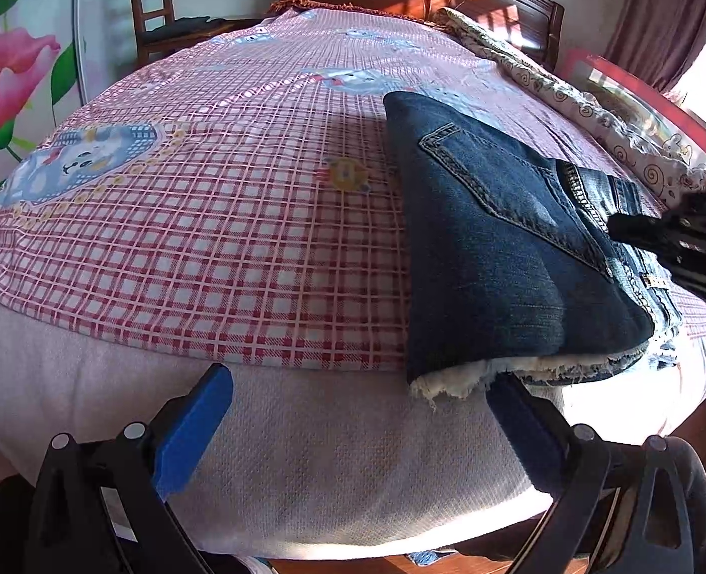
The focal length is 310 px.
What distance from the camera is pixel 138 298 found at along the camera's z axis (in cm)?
11.4

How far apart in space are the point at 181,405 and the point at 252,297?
6.0 cm

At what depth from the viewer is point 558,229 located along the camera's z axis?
0.14 meters

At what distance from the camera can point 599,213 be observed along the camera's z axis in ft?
0.59

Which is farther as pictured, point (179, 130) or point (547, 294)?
point (179, 130)

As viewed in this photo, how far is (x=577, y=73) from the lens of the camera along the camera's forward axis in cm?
116.6

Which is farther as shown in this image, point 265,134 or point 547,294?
point 265,134

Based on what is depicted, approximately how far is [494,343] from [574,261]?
85 millimetres

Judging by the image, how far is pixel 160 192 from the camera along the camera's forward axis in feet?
0.50

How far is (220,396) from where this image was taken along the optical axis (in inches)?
3.60

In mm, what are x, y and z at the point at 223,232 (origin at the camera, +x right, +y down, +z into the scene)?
(-66, -27, 145)

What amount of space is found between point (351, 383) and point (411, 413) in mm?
26

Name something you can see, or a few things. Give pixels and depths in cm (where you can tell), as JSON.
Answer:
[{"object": "chair", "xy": [156, 10]}, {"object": "bed", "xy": [206, 225], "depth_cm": 14.6}]

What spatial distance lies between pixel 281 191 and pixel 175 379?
118 mm

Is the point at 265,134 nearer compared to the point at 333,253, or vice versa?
the point at 333,253

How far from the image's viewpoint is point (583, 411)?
120 millimetres

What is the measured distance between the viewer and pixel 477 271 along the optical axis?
10.6cm

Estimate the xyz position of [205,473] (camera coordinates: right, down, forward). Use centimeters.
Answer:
(-5.1, 6.4, 8.4)
